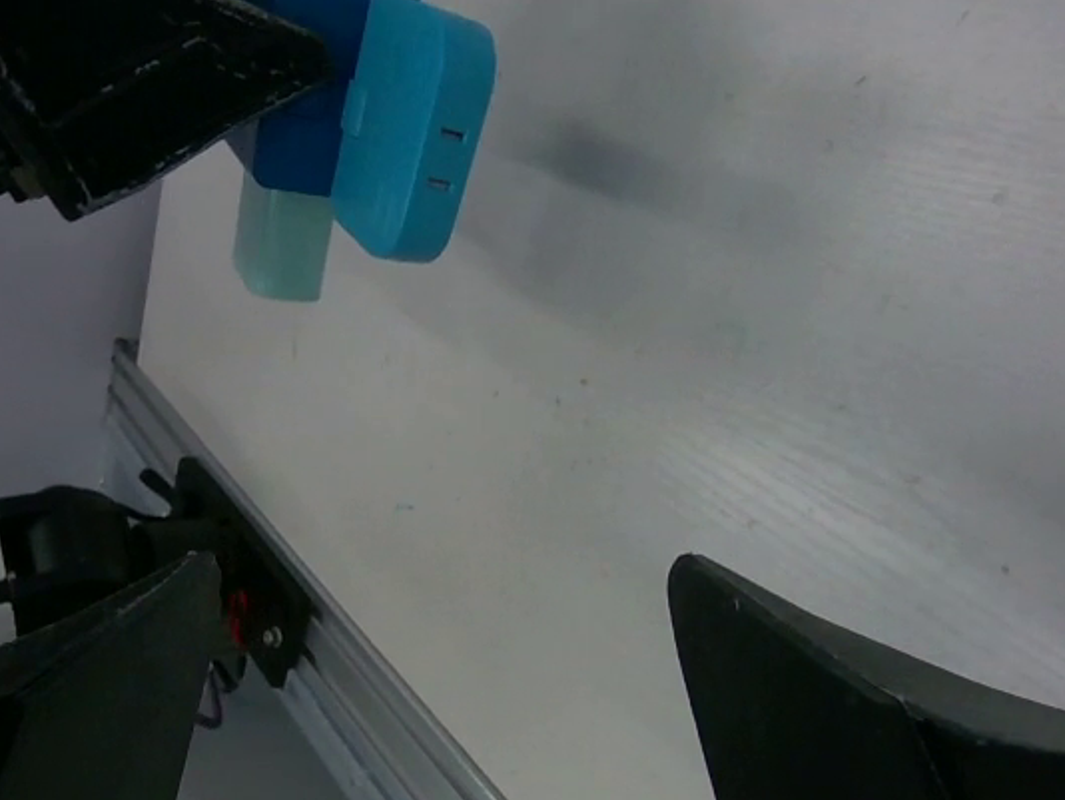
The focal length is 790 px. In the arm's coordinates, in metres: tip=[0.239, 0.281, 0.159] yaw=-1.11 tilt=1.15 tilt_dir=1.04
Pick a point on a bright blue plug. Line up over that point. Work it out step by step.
Bright blue plug: at (423, 82)
Where the gripper would land: (818, 534)
Offset right in the picture ~ -0.038 m
Offset up in the picture ~ 0.115 m
Picture right, in the arm's axes = (cos(yaw), sin(yaw)) = (cos(-1.11), sin(-1.11)) = (0.445, -0.896)
Picture up, in the arm's axes = (-sin(yaw), cos(yaw)) = (0.896, 0.445)
Move = offset right * picture right + offset up * picture up = -0.038 * (0.445, -0.896) + 0.115 * (0.896, 0.445) = (0.086, 0.085) m
New position = tip + move = (0.239, 0.281) + (0.086, 0.085) = (0.325, 0.366) m
Distance to move = sqrt(0.086**2 + 0.085**2) = 0.121 m
Lined up before the move (within 0.02 m)? 0.121 >= 0.02, so no
